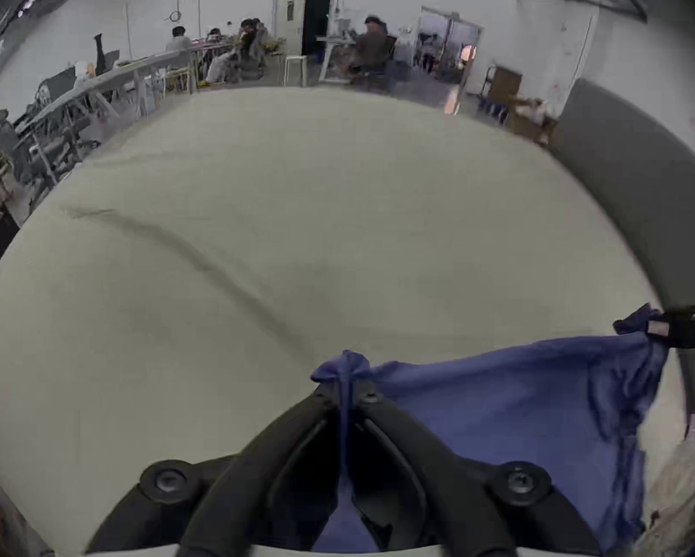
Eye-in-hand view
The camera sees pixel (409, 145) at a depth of 54.2 centimetres.
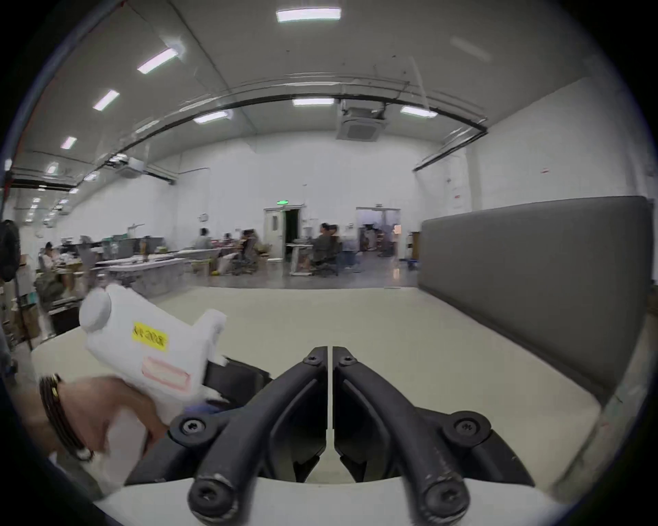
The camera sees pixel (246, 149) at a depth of 659.6 centimetres.
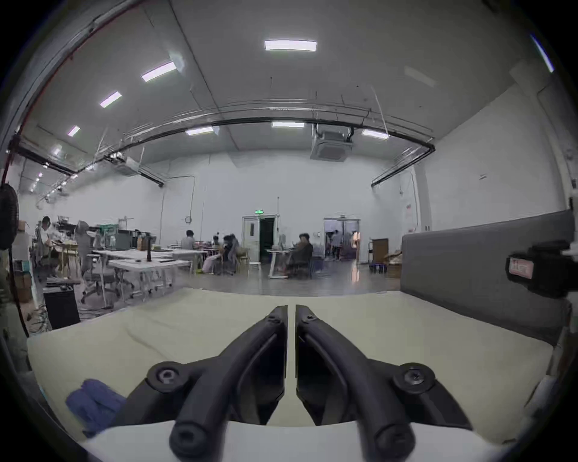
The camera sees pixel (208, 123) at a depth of 335.5 centimetres.
